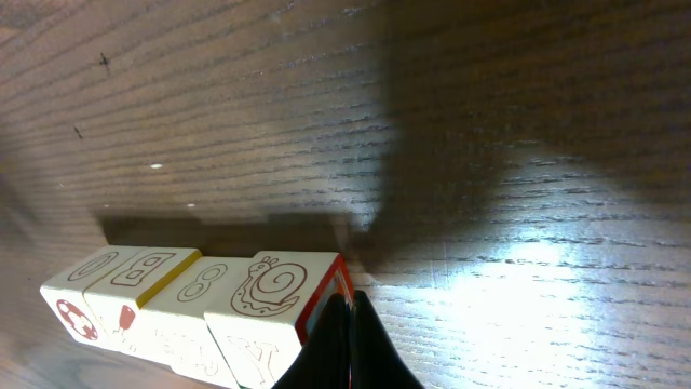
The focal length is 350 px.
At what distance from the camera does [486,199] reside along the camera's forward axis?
3.11 inches

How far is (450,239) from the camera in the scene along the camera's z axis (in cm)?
8.7

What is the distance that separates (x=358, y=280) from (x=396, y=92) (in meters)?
0.057

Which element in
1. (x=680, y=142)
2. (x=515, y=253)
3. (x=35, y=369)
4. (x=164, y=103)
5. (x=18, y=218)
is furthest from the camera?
(x=35, y=369)

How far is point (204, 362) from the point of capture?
10.7 cm

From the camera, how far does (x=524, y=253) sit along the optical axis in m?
0.081

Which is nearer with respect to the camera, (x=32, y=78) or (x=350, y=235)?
(x=350, y=235)

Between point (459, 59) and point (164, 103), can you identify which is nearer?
point (459, 59)

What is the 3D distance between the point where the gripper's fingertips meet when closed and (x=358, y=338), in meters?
0.028

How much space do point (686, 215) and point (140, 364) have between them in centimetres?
25.4

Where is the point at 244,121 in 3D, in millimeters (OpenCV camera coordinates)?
(-27, -20, 96)

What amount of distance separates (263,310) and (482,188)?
61 mm

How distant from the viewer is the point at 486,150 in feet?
0.243

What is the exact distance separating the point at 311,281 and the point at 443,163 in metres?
0.047

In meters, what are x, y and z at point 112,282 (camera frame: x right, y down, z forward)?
(-0.081, 0.031, 0.122)

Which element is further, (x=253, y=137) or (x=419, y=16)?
(x=253, y=137)

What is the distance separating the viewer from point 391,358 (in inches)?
2.38

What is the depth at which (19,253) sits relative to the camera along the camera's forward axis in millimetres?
202

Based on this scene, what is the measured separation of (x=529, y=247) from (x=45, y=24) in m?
0.154

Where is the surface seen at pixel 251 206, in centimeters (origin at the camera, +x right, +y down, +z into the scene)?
(-2.9, 0.4, 11.0)

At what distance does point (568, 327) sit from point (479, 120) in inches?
2.25

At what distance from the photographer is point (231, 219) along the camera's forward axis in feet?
0.381

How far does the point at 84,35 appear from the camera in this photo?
0.104 m

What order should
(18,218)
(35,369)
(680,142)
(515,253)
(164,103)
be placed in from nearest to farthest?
(680,142) → (515,253) → (164,103) → (18,218) → (35,369)

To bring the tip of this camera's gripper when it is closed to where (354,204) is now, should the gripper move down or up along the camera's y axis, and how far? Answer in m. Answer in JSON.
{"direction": "up", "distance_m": 0.032}

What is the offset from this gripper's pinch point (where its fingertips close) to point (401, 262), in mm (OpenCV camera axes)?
(16, -16, 2)

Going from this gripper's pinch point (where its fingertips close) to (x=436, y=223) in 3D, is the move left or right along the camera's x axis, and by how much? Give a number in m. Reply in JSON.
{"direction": "right", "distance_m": 0.024}
